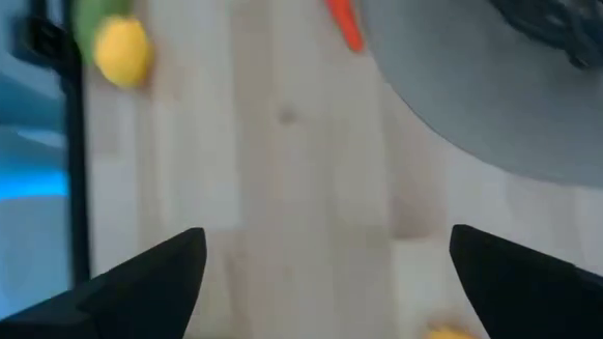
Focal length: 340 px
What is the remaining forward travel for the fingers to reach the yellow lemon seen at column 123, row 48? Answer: 25.5cm
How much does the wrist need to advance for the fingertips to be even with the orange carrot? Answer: 23.5cm
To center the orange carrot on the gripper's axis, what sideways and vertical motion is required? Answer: Right: 3.8cm, up: 7.2cm
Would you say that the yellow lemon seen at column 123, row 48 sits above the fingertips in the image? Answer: Yes
